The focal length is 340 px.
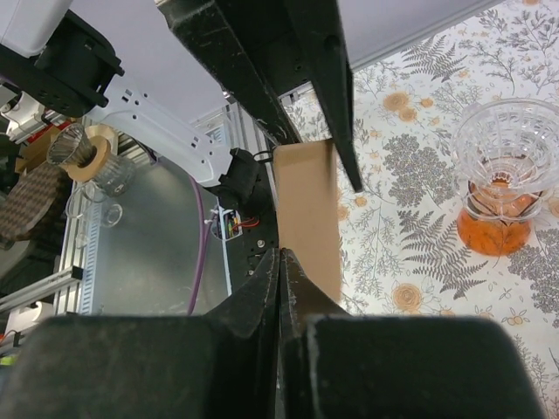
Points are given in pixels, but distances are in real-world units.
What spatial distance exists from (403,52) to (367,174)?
0.937 feet

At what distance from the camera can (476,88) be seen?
586mm

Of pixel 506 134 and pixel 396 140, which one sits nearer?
pixel 506 134

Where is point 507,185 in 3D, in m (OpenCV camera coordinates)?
(0.247, -0.031, 0.374)

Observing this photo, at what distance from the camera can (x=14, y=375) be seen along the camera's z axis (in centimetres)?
3.0

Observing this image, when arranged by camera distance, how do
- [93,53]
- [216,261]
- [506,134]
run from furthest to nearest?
1. [216,261]
2. [93,53]
3. [506,134]

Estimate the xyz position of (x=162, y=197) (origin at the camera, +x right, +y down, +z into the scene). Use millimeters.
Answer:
(-276, -36, 787)

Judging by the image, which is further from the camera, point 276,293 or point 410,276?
point 410,276

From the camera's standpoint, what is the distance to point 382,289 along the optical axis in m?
0.509

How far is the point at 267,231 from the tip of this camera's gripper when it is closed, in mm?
475

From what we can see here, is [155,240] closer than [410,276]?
No

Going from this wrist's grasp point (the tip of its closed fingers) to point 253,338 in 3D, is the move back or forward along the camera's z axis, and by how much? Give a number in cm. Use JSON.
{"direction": "back", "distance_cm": 10.9}

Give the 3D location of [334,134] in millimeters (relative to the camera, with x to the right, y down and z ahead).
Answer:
(26, -40, 174)

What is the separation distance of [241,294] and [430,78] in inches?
26.34

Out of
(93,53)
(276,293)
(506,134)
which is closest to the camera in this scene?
(276,293)

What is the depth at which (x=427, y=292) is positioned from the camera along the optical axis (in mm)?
482

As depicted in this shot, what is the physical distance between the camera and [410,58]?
2.205ft

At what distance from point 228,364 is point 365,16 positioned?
810 millimetres

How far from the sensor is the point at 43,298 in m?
0.809

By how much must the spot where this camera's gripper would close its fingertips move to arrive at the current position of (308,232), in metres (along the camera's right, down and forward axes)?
(0.014, -0.010, 0.012)

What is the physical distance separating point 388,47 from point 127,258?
733 mm

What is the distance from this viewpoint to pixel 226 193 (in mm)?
546

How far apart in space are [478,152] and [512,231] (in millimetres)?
117

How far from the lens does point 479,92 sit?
1.907ft

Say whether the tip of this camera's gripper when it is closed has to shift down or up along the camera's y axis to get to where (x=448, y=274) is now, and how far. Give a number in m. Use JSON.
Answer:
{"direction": "down", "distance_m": 0.067}

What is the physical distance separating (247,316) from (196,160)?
17.58 inches

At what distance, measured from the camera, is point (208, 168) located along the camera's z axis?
0.504 metres
